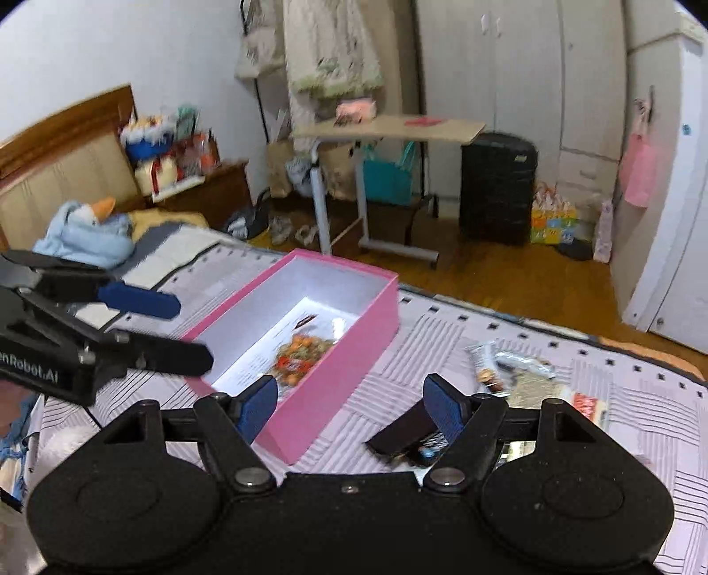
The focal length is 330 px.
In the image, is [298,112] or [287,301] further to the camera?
[298,112]

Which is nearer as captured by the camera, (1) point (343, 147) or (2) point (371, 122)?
(2) point (371, 122)

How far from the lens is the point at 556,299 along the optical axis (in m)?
1.20

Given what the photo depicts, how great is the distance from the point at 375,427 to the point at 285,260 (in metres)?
0.32

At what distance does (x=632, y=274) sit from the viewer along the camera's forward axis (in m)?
0.98

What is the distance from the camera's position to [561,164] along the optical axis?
1.30 m

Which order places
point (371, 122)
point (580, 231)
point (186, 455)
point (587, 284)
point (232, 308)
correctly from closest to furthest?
point (186, 455) → point (232, 308) → point (371, 122) → point (587, 284) → point (580, 231)

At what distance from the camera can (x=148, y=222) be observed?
1.05 metres

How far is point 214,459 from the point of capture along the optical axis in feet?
0.20

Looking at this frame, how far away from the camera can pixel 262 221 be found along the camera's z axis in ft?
4.39

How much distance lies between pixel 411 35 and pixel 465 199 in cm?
93.6

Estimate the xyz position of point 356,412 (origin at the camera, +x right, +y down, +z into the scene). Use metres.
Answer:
(0.009, 0.141, 0.430)

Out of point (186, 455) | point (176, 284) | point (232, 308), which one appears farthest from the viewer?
point (176, 284)

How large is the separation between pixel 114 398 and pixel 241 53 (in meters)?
1.86

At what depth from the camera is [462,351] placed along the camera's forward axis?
49.0 centimetres

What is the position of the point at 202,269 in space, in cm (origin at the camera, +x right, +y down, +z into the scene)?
(-37.9, -9.8, 79.3)

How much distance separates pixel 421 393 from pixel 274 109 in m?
1.92

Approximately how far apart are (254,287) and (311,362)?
0.519 ft

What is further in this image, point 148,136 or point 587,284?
point 587,284

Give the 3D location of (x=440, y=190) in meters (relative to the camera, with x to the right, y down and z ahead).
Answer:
(0.495, -0.642, 1.686)

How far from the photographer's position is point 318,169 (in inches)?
41.69

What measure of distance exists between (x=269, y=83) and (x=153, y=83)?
733mm

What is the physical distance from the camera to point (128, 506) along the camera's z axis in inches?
1.59
